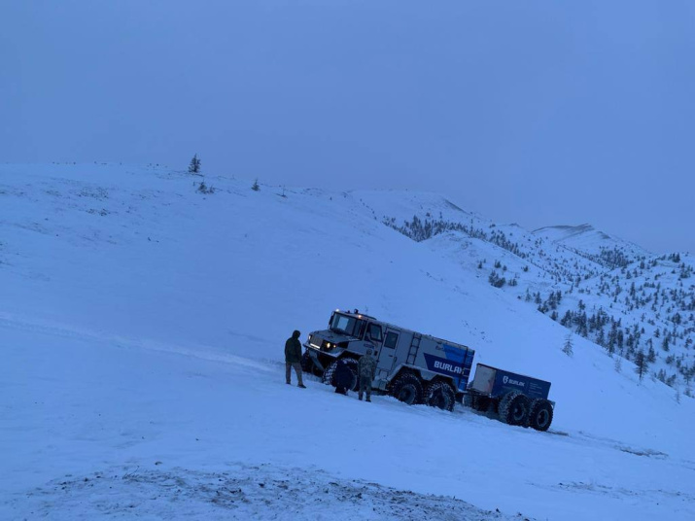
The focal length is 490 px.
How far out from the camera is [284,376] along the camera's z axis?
55.7ft

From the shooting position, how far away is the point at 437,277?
41125 mm

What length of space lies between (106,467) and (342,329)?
12943mm

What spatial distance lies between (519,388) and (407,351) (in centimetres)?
615

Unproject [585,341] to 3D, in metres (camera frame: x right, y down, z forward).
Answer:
(21.19, 7.22, 44.00)

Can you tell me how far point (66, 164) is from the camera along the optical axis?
39.8 m

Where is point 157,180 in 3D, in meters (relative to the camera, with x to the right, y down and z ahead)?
(-14.53, -6.15, 37.91)

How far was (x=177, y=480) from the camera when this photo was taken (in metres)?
6.44

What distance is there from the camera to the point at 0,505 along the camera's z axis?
5090 mm

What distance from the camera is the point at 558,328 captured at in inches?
1706

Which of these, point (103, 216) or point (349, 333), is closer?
point (349, 333)

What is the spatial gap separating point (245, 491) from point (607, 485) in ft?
29.9

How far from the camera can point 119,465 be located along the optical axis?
22.4ft

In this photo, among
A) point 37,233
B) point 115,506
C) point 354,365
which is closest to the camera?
point 115,506

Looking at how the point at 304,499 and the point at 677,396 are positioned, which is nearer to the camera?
the point at 304,499

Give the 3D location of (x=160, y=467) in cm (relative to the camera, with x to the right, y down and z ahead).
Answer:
(-261, 289, 693)

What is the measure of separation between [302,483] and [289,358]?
8276 millimetres

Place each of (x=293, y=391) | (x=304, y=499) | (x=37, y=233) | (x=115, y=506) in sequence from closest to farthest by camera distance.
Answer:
1. (x=115, y=506)
2. (x=304, y=499)
3. (x=293, y=391)
4. (x=37, y=233)

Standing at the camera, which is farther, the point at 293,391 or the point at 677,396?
the point at 677,396

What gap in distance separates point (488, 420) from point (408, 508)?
46.5 ft

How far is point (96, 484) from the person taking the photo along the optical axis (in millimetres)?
5961

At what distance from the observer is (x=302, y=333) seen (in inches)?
1013

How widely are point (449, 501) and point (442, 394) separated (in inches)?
475
